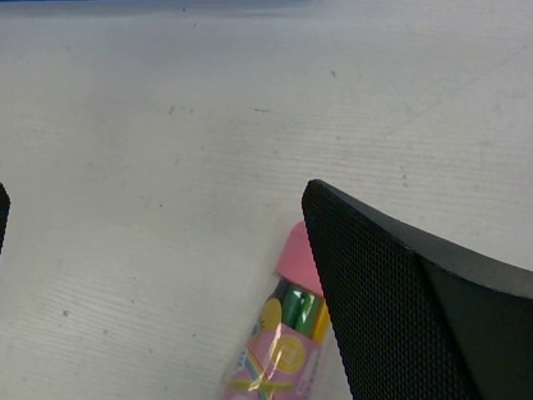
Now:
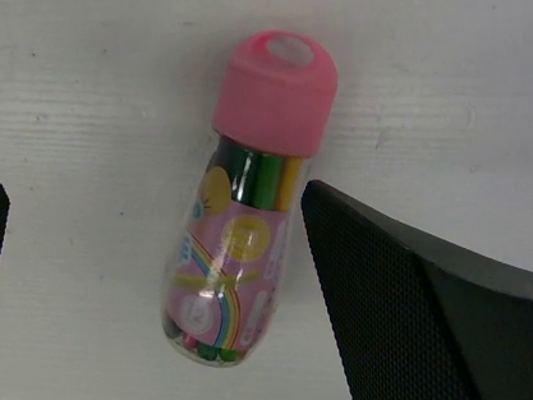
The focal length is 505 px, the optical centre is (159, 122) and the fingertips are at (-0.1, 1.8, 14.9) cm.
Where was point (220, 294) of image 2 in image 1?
[261, 396]
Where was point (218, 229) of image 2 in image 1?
[269, 342]
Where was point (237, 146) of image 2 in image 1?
[290, 285]
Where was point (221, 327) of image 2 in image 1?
out of view
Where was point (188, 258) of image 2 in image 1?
[242, 366]
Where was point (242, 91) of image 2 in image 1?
[298, 245]
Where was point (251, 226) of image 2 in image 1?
[292, 345]
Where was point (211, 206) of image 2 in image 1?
[265, 326]
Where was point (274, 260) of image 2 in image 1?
[305, 380]
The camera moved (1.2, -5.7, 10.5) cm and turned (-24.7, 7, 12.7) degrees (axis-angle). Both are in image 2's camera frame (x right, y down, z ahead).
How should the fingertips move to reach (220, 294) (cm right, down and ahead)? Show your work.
Match in image 1: (261, 396)
Lens distortion: small
Corrected for the turn = (261, 396) rotated by (24.7, -7, -12.7) degrees = (218, 136)
Shift in y = 136 - 294 = -158 px
Pixels from centre = 136 - 122 = 14 px
Depth = (focal length · move down - pixels from centre · move ahead) / shift = (505 · (-5.7) - 14 · 10.5) / (-158) = (-2878.5 - 147) / (-158) = -3025.5 / (-158) = 19.1 cm
Right of the camera = (x - centre x) · depth / focal length = (220 - 159) · 19.1 / 505 = 2.3 cm
Down from the camera = (y - centre y) · depth / focal length = (294 - 122) · 19.1 / 505 = 6.5 cm
From the fingertips = (right, down, depth) - fingertips = (2.3, 6.5, 19.1) - (-0.1, 1.8, 14.9) = (2.4, 4.7, 4.2) cm
Between the fingers? no
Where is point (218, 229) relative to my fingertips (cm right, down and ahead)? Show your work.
Match in image 1: (269, 342)
Lens distortion: small
Corrected for the turn = (269, 342) rotated by (24.7, -7, -12.7) degrees = (218, 92)
Shift in y = 92 - 229 = -137 px
Pixels from centre = 92 - 122 = -30 px
Depth = (focal length · move down - pixels from centre · move ahead) / shift = (505 · (-5.7) - (-30) · 10.5) / (-137) = (-2878.5 - (-315)) / (-137) = -2563.5 / (-137) = 18.7 cm
Right of the camera = (x - centre x) · depth / focal length = (218 - 159) · 18.7 / 505 = 2.2 cm
Down from the camera = (y - centre y) · depth / focal length = (229 - 122) · 18.7 / 505 = 4.0 cm
From the fingertips = (right, down, depth) - fingertips = (2.2, 4.0, 18.7) - (-0.1, 1.8, 14.9) = (2.3, 2.2, 3.8) cm
Between the fingers? no
